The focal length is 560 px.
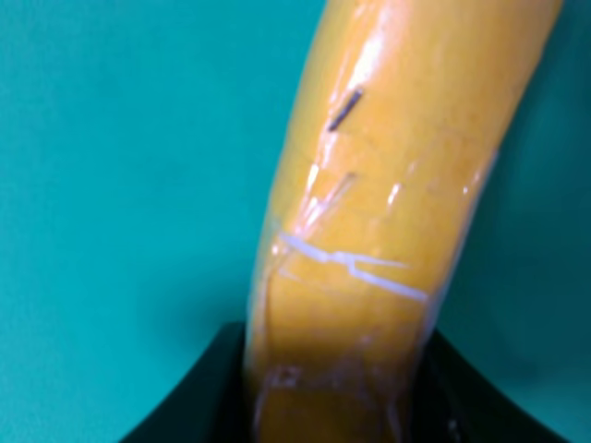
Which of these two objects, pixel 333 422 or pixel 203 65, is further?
pixel 203 65

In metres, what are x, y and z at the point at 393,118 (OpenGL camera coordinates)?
(0.013, 0.015, -0.080)

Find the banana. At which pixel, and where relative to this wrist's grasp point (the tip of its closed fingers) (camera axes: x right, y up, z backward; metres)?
(388, 204), offset (0.010, 0.033, 0.042)

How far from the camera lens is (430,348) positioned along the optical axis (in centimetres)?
10.4

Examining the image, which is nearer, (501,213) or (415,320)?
(415,320)

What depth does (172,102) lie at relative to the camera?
12.9 centimetres

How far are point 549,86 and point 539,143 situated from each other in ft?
0.043

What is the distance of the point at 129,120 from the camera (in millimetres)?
130

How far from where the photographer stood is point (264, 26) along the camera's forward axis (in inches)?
4.79

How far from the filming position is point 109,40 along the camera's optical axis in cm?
12.3

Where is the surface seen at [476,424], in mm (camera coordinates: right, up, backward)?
(25, -29, -82)

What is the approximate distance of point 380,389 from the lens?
9.2cm

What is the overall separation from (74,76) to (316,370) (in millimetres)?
86

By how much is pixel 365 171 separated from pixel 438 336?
4.5cm

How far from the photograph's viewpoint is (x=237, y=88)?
0.127m

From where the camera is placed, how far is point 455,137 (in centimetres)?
8.2

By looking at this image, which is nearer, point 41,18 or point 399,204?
point 399,204
